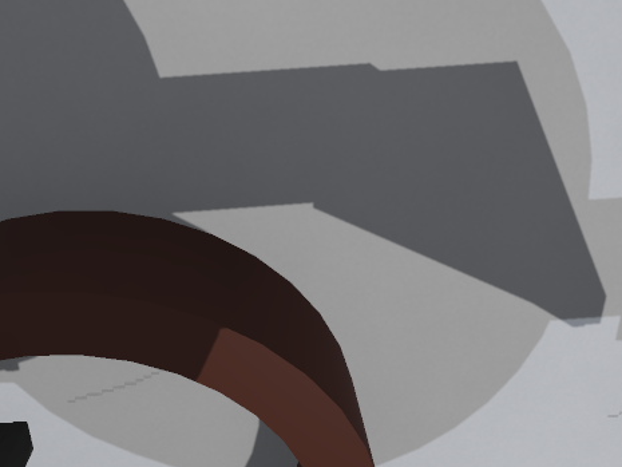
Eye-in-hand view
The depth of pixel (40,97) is 9.1 cm.
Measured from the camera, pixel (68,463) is 12.4 cm away.
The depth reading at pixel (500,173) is 10.6 cm.
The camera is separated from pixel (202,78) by 9.2 cm.
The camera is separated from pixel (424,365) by 12.3 cm.
